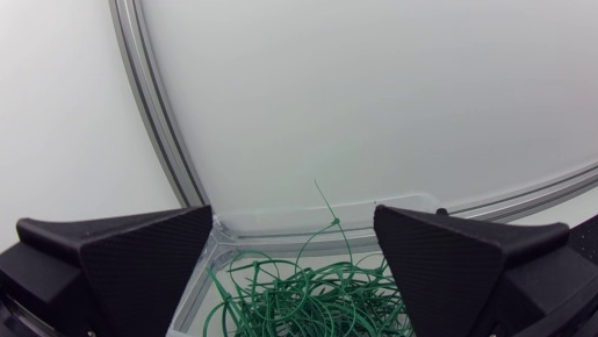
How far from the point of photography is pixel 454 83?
0.325m

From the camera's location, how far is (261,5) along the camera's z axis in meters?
0.317

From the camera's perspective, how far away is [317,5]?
0.307 metres

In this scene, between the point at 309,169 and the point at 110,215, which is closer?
the point at 110,215

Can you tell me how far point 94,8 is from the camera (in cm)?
25.6

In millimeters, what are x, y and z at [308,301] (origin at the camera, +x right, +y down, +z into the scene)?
(11, 143, 257)

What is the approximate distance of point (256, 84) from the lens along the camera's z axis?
0.377 m

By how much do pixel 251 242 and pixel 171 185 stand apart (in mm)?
209

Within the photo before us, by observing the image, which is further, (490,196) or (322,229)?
(490,196)

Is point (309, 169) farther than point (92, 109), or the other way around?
point (309, 169)

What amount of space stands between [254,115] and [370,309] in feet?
1.047

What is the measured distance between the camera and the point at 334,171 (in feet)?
1.399

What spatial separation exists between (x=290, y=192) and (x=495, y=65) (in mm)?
402

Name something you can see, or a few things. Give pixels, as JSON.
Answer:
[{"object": "looped ties", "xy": [303, 301]}]

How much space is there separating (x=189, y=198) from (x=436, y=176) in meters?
0.432

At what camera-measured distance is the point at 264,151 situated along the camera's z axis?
0.430 m

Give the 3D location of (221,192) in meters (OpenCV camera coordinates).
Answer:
(-0.148, 0.047, 0.487)

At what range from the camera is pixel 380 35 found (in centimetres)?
31.4
